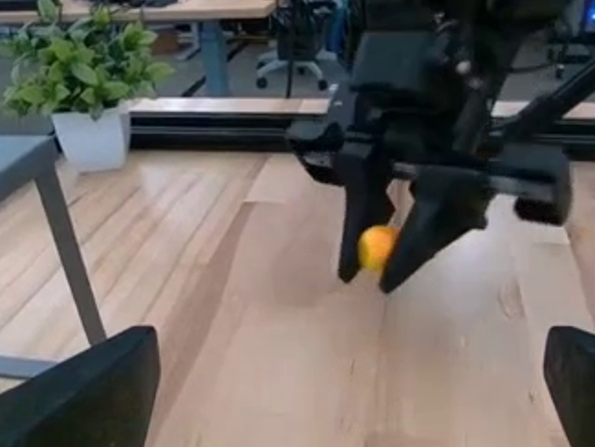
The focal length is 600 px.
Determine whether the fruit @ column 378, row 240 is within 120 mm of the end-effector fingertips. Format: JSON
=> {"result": false}
